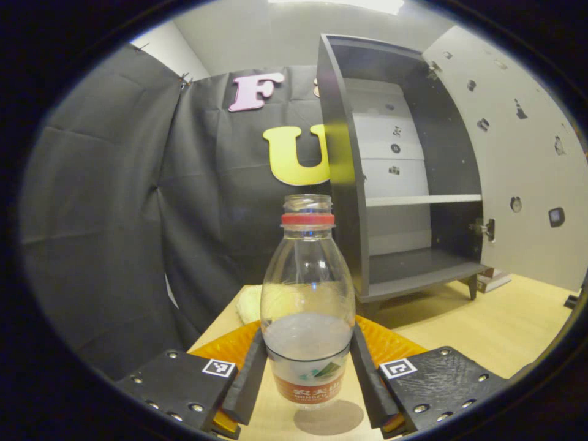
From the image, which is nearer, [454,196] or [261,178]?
[454,196]

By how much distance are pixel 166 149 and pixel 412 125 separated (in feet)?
3.772

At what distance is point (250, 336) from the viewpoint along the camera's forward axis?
0.112 meters

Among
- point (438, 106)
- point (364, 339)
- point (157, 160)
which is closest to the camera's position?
point (364, 339)

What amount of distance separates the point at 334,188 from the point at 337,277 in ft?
1.799

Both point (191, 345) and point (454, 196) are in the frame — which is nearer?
point (454, 196)

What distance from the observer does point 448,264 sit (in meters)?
0.418

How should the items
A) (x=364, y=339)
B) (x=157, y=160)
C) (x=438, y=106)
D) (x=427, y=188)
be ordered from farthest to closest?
(x=157, y=160) → (x=427, y=188) → (x=438, y=106) → (x=364, y=339)

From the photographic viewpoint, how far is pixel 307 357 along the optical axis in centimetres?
8.9

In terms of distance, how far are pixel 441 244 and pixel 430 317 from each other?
0.324m

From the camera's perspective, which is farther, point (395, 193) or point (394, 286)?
point (395, 193)

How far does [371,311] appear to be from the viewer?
1.348 feet

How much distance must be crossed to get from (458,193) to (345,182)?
39.2 cm

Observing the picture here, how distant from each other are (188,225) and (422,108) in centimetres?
112.7

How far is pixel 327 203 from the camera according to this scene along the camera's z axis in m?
0.109

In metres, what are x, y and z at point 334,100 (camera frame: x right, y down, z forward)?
(0.100, -0.364, 0.420)

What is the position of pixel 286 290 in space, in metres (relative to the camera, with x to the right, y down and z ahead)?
(-0.005, 0.043, 0.101)

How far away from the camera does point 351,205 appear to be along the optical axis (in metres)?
0.419

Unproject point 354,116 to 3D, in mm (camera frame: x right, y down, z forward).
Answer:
(226, -459, 633)

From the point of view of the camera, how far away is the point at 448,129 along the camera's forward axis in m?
0.419

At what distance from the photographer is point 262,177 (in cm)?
78.9

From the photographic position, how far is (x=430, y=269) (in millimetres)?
425

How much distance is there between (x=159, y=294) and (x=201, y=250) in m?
0.308
